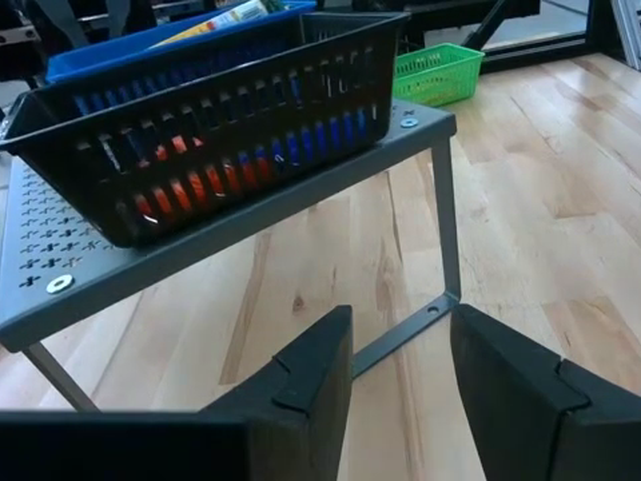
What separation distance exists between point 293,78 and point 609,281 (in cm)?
24.2

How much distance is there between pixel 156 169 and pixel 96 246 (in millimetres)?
48

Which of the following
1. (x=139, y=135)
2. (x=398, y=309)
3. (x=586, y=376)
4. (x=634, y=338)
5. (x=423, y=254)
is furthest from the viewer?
(x=423, y=254)

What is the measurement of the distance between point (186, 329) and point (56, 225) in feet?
0.486

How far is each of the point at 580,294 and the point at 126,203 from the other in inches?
10.37

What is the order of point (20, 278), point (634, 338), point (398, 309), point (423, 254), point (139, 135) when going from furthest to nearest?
point (423, 254), point (398, 309), point (634, 338), point (20, 278), point (139, 135)

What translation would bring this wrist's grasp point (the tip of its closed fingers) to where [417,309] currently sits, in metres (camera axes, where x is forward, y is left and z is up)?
(0.183, -0.045, -0.027)

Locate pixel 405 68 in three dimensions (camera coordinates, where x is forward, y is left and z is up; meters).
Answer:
(0.662, -0.133, 0.266)

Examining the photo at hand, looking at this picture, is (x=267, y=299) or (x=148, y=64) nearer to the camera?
(x=148, y=64)

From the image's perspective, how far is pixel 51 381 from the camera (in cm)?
18.1

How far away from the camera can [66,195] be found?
156 millimetres

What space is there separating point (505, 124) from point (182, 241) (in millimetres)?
449

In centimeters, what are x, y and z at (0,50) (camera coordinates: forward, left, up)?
(35.6, 24.3, 14.6)

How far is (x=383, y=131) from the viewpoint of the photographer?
203 mm

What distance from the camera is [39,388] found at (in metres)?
0.334

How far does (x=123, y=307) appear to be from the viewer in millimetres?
381

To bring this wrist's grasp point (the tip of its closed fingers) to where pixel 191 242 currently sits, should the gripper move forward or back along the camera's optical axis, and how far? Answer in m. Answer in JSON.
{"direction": "forward", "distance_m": 0.068}

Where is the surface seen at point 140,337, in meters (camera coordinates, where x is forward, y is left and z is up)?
(0.345, 0.136, -0.074)

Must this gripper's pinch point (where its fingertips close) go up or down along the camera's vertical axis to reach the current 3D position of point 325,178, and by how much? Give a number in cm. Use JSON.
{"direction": "up", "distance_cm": 4.8}

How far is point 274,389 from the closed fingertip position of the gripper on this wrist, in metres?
0.052

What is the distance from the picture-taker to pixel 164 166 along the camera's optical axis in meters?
0.164

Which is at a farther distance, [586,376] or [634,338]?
[634,338]

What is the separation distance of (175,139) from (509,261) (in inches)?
9.65

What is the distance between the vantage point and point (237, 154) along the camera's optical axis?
17.3 cm

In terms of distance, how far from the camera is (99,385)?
31.4 cm

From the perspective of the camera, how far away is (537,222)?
33.6 cm

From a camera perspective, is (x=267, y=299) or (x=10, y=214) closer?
(x=10, y=214)
